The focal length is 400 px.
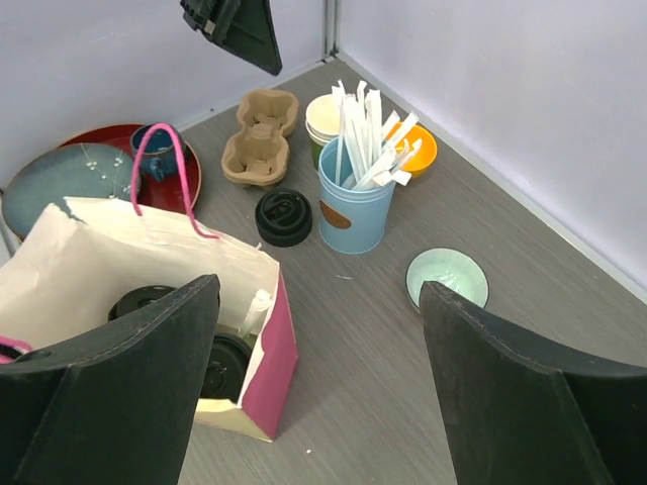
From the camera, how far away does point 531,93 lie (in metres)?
0.598

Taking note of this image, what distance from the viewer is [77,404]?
0.066 metres

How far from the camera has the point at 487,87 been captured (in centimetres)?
65.7

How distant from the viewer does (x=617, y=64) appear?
1.601ft

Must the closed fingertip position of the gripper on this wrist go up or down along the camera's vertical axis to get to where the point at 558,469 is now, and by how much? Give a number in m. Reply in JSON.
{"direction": "down", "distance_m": 0.021}

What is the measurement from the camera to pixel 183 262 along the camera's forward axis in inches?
15.70

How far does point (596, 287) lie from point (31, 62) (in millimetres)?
920

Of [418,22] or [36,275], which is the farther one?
[418,22]

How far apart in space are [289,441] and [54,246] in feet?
1.119

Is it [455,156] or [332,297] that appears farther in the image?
[455,156]

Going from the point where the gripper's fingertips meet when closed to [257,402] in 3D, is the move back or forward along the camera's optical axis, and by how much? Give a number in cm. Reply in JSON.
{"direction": "forward", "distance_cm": 16.1}

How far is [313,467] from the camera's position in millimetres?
471

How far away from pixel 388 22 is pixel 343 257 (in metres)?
0.477

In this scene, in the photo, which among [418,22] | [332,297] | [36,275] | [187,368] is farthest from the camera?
[418,22]

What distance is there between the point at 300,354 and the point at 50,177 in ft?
1.710

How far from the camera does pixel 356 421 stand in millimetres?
497

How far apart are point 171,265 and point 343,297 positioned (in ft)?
0.860

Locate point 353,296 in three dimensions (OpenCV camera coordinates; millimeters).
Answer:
(42, 80, 584)

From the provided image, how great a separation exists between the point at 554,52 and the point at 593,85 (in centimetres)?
7.0

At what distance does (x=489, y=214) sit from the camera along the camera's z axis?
0.662m

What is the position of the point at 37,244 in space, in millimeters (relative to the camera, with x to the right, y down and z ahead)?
(-239, 2, 326)

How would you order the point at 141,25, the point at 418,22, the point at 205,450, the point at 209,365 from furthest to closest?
the point at 418,22 > the point at 141,25 > the point at 205,450 > the point at 209,365

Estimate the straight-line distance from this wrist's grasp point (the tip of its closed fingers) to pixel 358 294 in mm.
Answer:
444

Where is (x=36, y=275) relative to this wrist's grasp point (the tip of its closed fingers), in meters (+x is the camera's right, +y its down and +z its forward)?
(-0.240, 0.010, 0.180)

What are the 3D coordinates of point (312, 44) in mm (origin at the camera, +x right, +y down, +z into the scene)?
(-28, -447, 893)

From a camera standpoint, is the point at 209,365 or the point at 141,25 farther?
the point at 141,25

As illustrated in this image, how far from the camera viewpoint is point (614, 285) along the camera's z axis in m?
0.597
